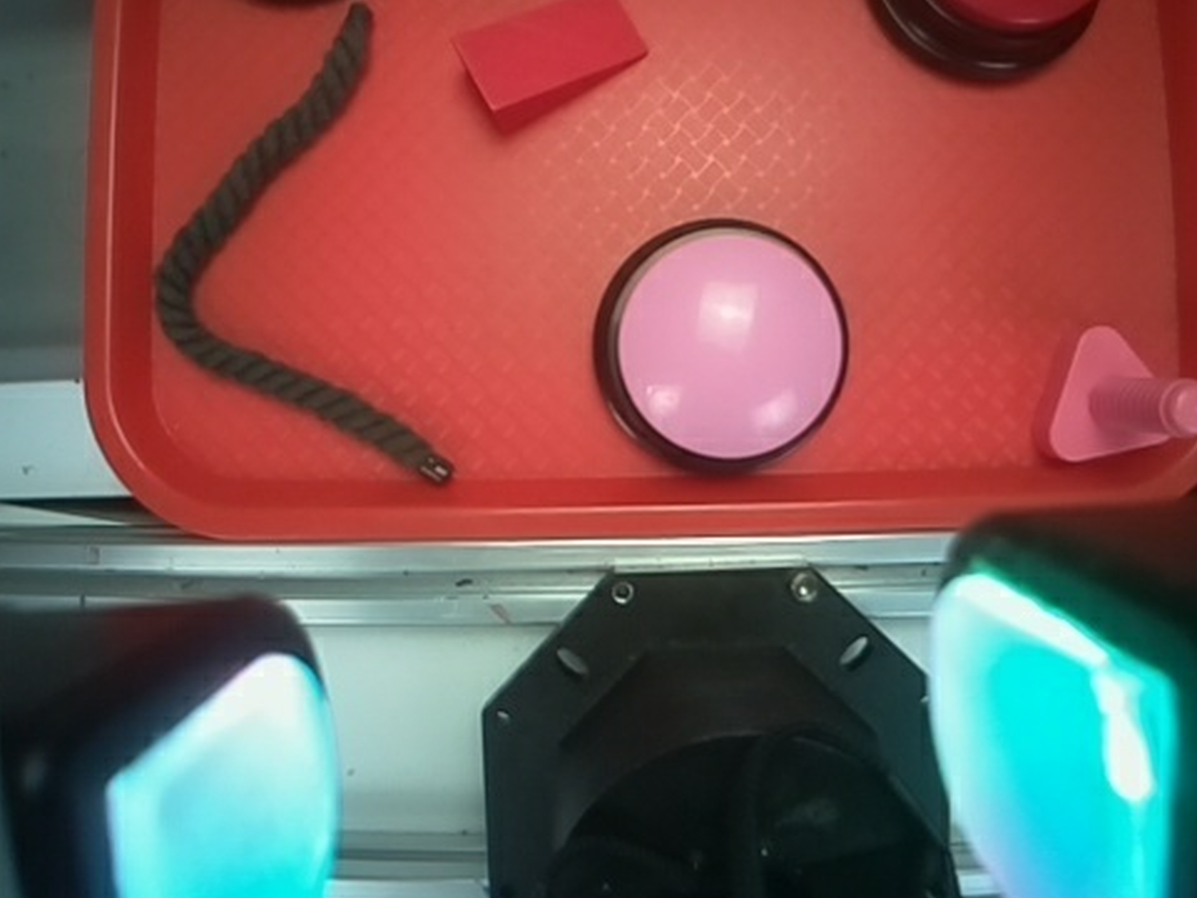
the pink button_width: 3.2 inches
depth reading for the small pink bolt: 10.6 inches
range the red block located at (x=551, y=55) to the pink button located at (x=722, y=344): 4.6 inches
